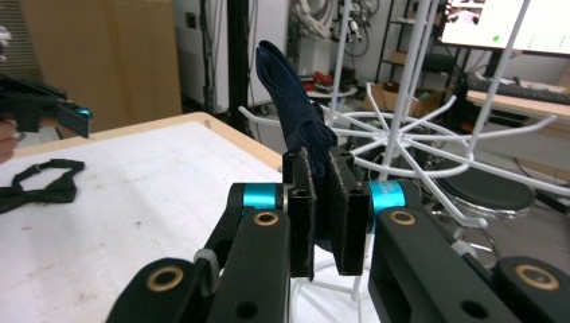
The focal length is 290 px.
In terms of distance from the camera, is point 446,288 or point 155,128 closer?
point 446,288

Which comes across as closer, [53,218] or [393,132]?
[393,132]

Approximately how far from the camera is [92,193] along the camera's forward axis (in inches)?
17.86

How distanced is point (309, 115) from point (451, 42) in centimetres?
160.3

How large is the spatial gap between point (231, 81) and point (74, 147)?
39.80 inches

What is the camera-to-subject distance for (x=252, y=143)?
0.679m

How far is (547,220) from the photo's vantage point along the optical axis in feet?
5.059

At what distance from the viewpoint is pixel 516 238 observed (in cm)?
139.8

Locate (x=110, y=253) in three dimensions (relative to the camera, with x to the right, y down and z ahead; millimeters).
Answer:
(-211, 113, 352)

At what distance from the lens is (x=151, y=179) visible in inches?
19.54

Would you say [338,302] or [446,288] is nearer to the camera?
[446,288]

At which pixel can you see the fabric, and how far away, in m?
(293,112), 0.124 m

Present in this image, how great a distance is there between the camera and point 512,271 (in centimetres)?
5.3

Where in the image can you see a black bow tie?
(42, 186)

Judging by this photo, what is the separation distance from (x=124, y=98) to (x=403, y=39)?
8.799 ft

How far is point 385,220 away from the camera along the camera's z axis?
2.65 inches

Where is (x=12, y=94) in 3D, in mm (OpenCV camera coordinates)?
(-270, -65, 287)

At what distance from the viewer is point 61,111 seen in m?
0.302

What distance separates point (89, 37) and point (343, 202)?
200.8cm
